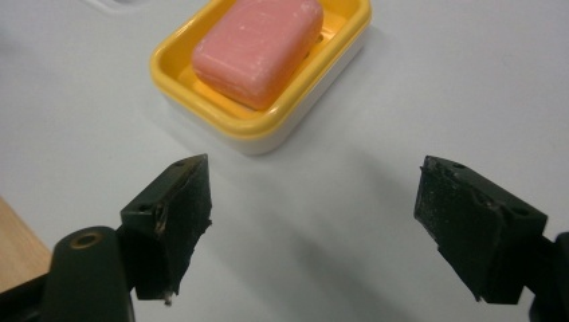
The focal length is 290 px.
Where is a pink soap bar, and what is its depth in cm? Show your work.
Location: (251, 50)
Edge pixels: (223, 17), (297, 66)
Span in pixels = √((297 − 223)² + (66 − 17)²) = 89 px
Physical span ≈ 5.4 cm
Distance = focal length × physical span / span in pixels = 290 × 5.4 / 89 = 17.6 cm
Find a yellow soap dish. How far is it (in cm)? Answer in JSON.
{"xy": [254, 130], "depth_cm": 14.8}
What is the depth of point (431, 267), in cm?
14.7
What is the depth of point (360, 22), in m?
0.174
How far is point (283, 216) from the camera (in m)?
0.164
